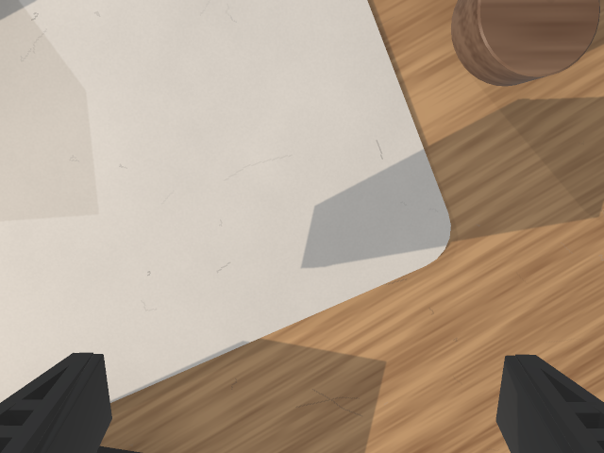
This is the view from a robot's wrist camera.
Robot, how far up or down in your own frame do you need to shift to line up with the cylinder at (x=522, y=37)? Answer in a sentence.
In the wrist view, the vertical jog that puts the tool tip in line with the cylinder at (x=522, y=37) is 7.1 centimeters up.
You're looking through the wrist camera. How would you move to aim straight at the surface at (x=549, y=1)? Answer in a sentence.
Depth aside, aligning with the surface at (x=549, y=1) needs a move of 6.7 centimeters right and 8.0 centimeters up.
I wonder which is closer to the gripper fingertips, the surface at (x=395, y=241) or the surface at (x=497, y=108). Answer in a sentence.
Among the surface at (x=395, y=241) and the surface at (x=497, y=108), the end effector's fingertips are closer to the surface at (x=395, y=241).
find the forward offset of the cylinder at (x=522, y=37) from the fingertips along the approach axis
Answer in a sentence.
The remaining forward travel before the fingers are even with the cylinder at (x=522, y=37) is 6.1 centimeters.
How far to the left or right of where the gripper is pointing is the cylinder at (x=522, y=37)? Answer in a sentence.
Lining my fingers up with the cylinder at (x=522, y=37) takes a sideways move of 6.0 centimeters right.
